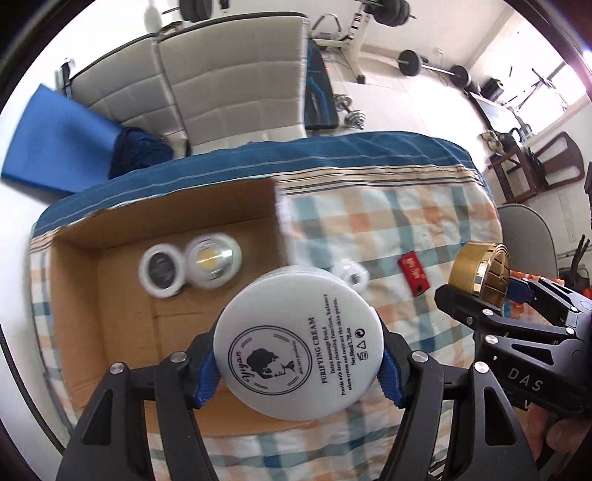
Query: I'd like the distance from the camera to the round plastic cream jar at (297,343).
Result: The round plastic cream jar at (297,343) lies at roughly 7.8 cm from the camera.
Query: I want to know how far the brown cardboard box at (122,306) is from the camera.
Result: The brown cardboard box at (122,306) sits 26.8 cm from the camera.
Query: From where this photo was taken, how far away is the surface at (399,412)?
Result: The photo places the surface at (399,412) at a depth of 27.7 cm.
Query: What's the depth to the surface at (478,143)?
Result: The distance between the lens and the surface at (478,143) is 141.5 cm.
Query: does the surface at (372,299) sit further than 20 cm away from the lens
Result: Yes.
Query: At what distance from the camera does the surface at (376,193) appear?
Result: From the lens, the surface at (376,193) is about 33.5 cm away.
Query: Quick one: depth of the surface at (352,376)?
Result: The camera sees the surface at (352,376) at a depth of 7.9 cm.
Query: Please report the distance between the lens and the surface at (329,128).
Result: Looking through the camera, the surface at (329,128) is about 113.5 cm away.
